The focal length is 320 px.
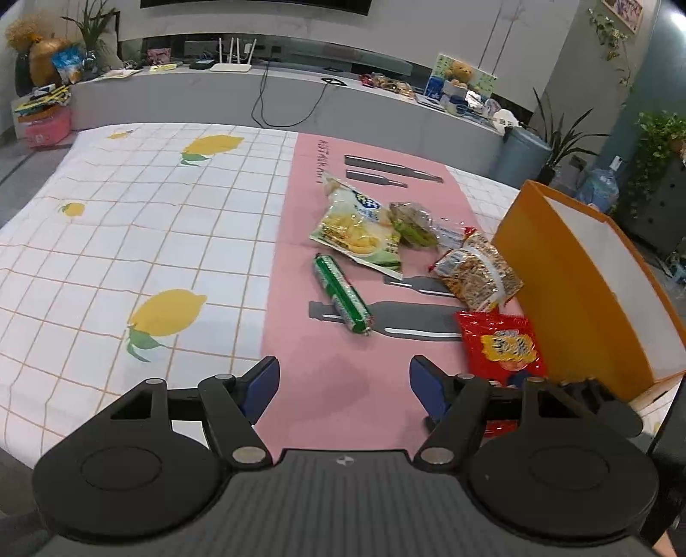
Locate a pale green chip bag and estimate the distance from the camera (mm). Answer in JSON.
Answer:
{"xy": [358, 227], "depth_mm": 323}

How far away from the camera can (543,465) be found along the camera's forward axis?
50mm

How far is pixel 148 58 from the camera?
1.171 metres

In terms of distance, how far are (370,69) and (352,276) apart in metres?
1.585

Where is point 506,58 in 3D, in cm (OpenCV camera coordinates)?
(90.3, -126.8, 128.7)

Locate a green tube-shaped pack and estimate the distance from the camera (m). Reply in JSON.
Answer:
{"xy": [343, 296], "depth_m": 0.267}

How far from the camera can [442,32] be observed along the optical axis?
3.975 feet

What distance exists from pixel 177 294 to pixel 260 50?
157.5 cm

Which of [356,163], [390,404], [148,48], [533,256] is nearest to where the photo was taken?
[390,404]

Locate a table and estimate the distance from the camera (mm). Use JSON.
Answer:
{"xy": [128, 240], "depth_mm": 272}

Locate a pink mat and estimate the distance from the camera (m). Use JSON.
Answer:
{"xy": [325, 369], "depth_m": 0.238}

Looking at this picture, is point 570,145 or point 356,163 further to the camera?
point 570,145

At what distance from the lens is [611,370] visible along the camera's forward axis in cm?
20.0

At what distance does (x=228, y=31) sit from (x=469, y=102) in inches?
51.52

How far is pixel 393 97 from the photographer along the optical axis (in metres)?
1.293

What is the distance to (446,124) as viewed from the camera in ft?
4.532

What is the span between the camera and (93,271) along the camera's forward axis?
0.237m

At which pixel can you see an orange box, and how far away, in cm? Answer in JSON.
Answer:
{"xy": [570, 279], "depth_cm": 26.7}

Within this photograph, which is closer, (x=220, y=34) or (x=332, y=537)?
(x=332, y=537)

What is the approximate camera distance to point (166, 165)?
37.3cm

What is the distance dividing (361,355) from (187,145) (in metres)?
0.408

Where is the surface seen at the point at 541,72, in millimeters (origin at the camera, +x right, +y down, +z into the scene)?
(1160, -1263, 1311)
